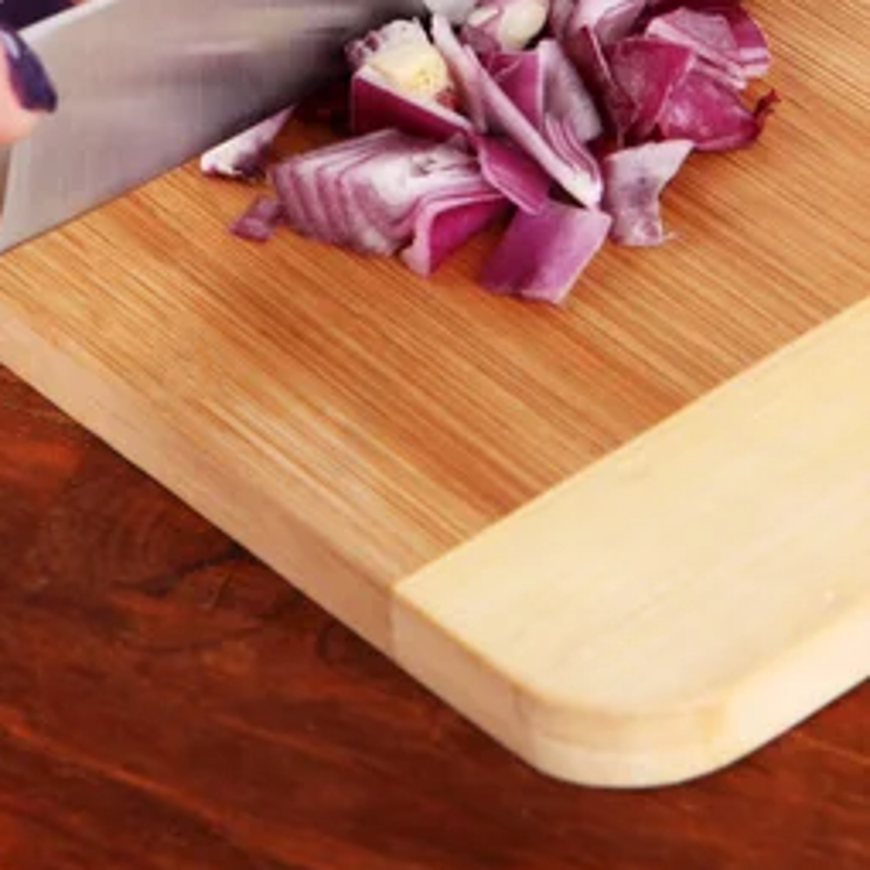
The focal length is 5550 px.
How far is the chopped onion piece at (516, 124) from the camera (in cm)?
80.2
